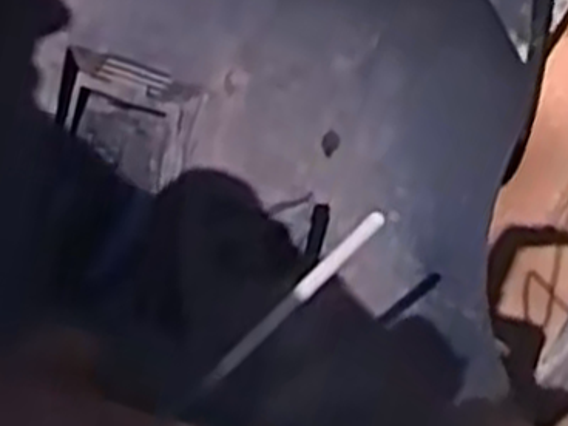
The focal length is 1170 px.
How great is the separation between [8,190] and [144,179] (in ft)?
0.187

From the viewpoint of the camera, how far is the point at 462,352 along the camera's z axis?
1.772ft

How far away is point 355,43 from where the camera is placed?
21.12 inches

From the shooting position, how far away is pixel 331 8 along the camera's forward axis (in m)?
0.527

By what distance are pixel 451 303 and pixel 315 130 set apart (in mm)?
105

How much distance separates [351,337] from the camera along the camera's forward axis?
19.97 inches

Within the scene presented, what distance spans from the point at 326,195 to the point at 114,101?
10.7cm

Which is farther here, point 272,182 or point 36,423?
point 272,182

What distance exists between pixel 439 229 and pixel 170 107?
0.496 ft

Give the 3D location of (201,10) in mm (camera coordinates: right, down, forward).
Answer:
(-36, -88, 499)

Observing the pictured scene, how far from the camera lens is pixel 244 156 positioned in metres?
0.520

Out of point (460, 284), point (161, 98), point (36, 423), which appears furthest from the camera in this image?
point (460, 284)

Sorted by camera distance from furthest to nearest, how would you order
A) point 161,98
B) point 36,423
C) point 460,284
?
point 460,284 > point 161,98 > point 36,423

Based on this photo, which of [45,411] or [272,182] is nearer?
[45,411]

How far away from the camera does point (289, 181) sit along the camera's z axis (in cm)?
52.7

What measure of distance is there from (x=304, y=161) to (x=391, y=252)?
6.0 centimetres

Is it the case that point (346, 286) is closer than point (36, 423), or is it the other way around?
point (36, 423)

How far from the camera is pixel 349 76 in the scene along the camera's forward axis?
1.757 feet

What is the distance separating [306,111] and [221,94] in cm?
4.9

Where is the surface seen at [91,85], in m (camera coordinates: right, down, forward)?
(-0.082, -0.054, 0.496)

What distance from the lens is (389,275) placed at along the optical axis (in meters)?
0.543

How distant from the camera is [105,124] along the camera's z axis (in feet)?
1.644

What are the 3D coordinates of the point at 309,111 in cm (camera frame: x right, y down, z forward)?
(1.2, -4.8, 54.7)
